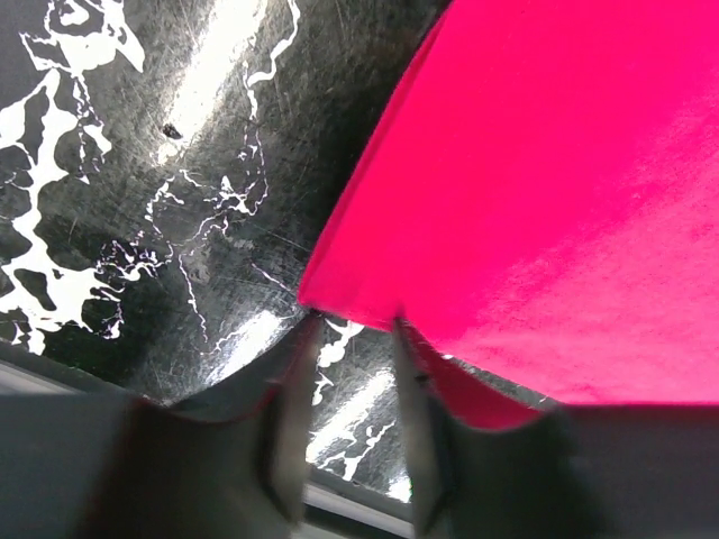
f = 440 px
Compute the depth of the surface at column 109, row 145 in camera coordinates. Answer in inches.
Roughly 4.7 in.
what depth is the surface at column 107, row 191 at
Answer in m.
Approximately 0.126 m.
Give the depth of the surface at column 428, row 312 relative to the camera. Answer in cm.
14.6 cm or so.
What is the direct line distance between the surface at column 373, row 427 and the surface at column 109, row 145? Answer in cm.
Close to 13.9 cm.
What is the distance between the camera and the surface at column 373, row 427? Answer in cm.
About 18.3 cm.
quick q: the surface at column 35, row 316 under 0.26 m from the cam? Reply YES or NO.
YES
